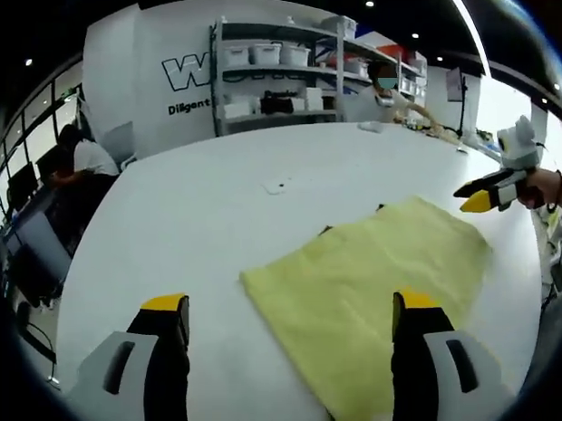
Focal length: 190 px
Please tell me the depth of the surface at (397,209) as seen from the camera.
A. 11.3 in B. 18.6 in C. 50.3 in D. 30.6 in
A
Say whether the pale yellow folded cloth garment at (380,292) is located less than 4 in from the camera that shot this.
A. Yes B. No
B
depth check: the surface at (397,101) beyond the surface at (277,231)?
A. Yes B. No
A
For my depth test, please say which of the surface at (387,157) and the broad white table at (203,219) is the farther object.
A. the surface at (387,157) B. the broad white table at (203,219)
A
